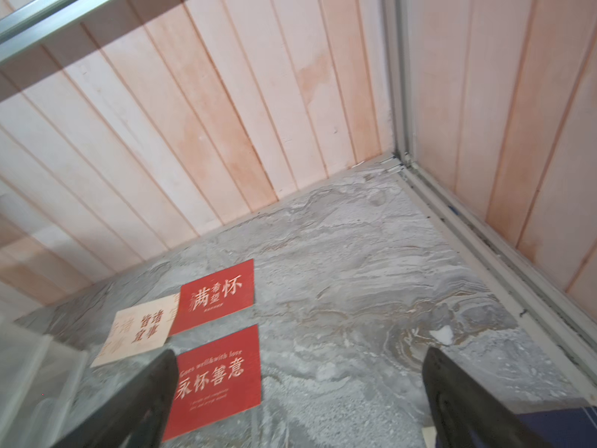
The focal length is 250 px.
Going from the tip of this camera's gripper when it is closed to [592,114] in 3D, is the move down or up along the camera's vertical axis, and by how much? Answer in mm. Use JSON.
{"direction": "up", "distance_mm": 129}

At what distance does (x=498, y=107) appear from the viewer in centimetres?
26.9

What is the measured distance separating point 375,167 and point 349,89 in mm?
141

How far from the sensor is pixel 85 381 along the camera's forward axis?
1.339ft

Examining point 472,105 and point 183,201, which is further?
point 183,201

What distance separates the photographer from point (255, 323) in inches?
14.06

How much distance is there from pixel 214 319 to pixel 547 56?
467 millimetres

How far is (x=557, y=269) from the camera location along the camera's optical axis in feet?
0.882

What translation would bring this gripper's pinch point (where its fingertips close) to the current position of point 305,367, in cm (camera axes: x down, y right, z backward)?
(10.6, 0.5, -19.7)

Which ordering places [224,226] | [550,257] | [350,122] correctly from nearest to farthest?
[550,257] < [350,122] < [224,226]

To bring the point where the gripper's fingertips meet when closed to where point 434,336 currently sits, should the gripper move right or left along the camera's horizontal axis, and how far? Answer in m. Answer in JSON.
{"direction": "right", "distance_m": 0.142}

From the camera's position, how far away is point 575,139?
0.683ft

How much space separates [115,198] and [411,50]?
0.587 m

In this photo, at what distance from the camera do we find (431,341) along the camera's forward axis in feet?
0.861

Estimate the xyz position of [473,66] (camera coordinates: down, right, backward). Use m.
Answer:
(-0.167, 0.200, -0.280)

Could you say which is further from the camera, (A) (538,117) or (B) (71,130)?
(B) (71,130)

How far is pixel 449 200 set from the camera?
0.400 meters

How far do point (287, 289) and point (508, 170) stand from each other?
1.027ft

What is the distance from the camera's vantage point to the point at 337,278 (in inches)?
13.97

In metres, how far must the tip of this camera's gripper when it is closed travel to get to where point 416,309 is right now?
0.239

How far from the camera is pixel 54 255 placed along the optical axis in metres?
0.563

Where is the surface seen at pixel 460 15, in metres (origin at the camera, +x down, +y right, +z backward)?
(-0.213, 0.179, -0.270)

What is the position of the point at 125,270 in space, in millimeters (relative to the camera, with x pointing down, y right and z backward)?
(103, -412, -607)

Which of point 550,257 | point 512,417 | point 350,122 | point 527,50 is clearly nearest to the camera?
point 512,417

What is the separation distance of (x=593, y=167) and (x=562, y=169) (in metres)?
0.025

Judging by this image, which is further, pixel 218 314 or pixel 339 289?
pixel 218 314

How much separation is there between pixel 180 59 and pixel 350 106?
11.27 inches
